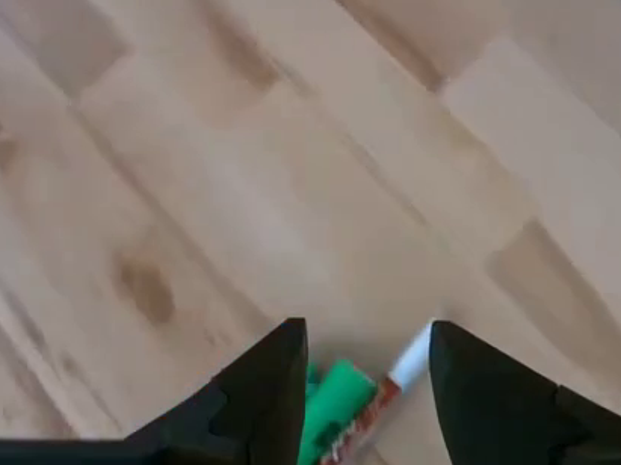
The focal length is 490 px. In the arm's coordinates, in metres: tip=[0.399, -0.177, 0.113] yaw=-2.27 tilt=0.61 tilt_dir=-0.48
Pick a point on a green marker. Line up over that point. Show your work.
Green marker: at (337, 408)
Going straight down, the gripper lands at: (393, 362)
Error right in the image ≈ -0.023 m
Error up in the image ≈ -0.018 m
Image right, in the arm's axes = (cos(yaw), sin(yaw)) = (cos(-2.27), sin(-2.27)) = (-0.644, -0.765)
Image up, in the arm's axes = (-sin(yaw), cos(yaw)) = (0.765, -0.644)
Move = error right × image right + error up × image up = -0.023 × (-0.644, -0.765) + (-0.018) × (0.765, -0.644) = (0.001, 0.029) m
New position = tip + move = (0.399, -0.177) + (0.001, 0.029) = (0.400, -0.148) m
Length of the move = √(0.001² + 0.029²) = 0.029 m
Lined up already (within 0.02 m)? 0.029 ≥ 0.02, so no
